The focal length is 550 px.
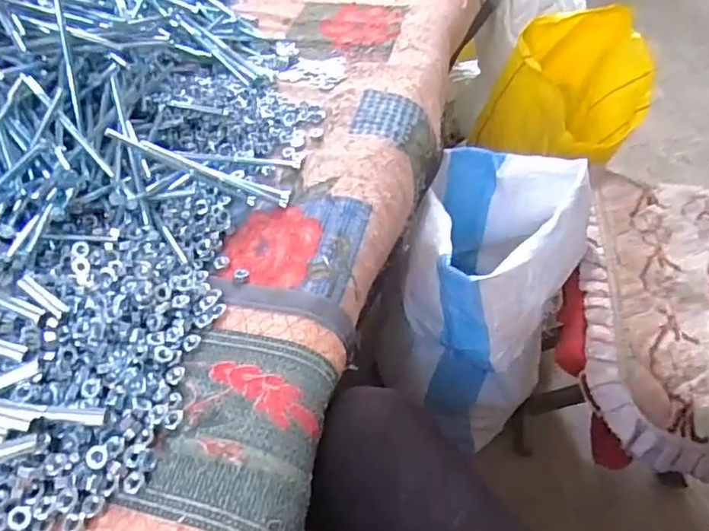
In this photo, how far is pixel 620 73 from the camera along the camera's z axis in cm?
94.3

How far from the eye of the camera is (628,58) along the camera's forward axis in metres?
0.925

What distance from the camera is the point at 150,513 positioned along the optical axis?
1.089ft

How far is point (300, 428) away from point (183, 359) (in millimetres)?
104

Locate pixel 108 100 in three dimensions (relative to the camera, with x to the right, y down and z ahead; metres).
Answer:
(-0.229, -0.154, 0.499)

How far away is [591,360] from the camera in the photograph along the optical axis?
2.196 ft

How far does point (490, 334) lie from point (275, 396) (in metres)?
0.345

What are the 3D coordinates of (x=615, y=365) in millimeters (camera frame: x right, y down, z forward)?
(303, 117, 661)

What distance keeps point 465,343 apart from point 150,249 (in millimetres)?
402

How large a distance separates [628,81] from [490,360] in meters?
0.564

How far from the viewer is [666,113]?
4.983ft

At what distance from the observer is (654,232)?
0.808 metres

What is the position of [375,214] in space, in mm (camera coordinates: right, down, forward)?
(19, -48, 525)

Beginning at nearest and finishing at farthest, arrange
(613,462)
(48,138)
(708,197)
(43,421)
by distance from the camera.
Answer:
(43,421) < (48,138) < (613,462) < (708,197)

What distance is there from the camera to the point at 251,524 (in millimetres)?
331

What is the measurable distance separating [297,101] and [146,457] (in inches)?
17.00

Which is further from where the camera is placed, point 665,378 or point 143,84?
point 665,378

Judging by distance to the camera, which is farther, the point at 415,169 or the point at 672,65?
the point at 672,65

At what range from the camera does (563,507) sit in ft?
2.887

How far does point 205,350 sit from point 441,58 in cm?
51.3

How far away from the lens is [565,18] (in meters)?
0.928

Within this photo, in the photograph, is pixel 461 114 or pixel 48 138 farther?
pixel 461 114

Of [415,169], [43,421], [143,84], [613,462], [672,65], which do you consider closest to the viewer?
[43,421]
